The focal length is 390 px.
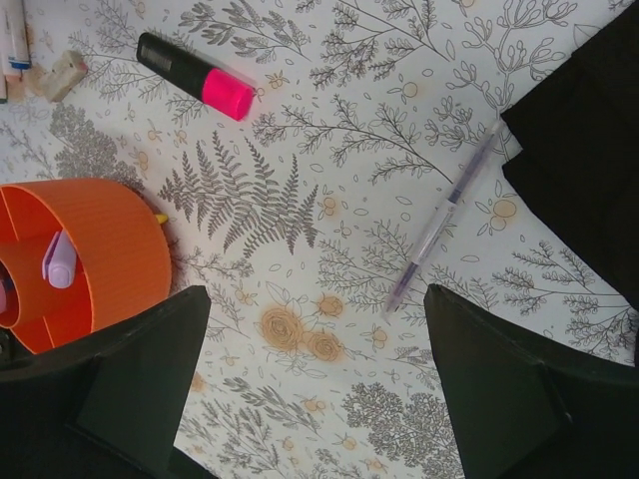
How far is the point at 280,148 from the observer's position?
0.291 metres

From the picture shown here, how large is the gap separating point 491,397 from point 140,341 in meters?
0.084

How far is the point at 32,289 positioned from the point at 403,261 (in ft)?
0.880

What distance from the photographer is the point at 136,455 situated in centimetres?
9.2

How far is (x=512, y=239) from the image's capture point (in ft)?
0.800

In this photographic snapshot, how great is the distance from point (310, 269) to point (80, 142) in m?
0.261

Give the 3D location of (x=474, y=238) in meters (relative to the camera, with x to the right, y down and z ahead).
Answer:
(0.100, -0.004, 0.253)

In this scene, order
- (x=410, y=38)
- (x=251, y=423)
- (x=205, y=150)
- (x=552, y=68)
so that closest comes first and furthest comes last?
(x=552, y=68)
(x=410, y=38)
(x=205, y=150)
(x=251, y=423)

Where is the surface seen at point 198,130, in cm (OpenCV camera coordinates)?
(-9.8, -9.2, 31.5)

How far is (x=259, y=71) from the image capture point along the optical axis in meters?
0.279

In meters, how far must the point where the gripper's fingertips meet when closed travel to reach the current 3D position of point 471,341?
0.062

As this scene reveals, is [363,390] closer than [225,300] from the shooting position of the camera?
Yes

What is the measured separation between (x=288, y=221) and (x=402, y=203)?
0.299ft

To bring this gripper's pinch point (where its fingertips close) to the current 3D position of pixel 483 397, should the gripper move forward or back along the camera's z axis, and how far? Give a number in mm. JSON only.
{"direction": "back", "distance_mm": 53}

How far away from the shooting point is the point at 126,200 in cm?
32.6

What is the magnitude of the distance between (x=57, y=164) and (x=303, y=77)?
29.1 cm

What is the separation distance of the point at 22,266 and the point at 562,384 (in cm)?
33.0

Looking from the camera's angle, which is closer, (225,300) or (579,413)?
(579,413)

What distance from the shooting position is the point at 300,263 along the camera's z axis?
12.35 inches

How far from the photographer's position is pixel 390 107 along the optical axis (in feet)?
0.821

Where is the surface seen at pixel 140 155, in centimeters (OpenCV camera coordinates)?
(-16.0, -7.9, 34.8)

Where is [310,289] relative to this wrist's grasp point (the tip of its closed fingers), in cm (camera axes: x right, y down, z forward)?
(-0.7, 1.8, 16.8)

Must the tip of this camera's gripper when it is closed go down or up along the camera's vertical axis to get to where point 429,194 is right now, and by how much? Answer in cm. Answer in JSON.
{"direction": "up", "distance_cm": 5.2}

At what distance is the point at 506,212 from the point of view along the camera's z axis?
0.241 m

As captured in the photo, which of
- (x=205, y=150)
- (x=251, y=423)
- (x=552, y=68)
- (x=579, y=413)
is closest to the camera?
(x=579, y=413)

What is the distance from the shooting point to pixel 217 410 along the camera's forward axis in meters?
0.411

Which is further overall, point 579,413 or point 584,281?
point 584,281
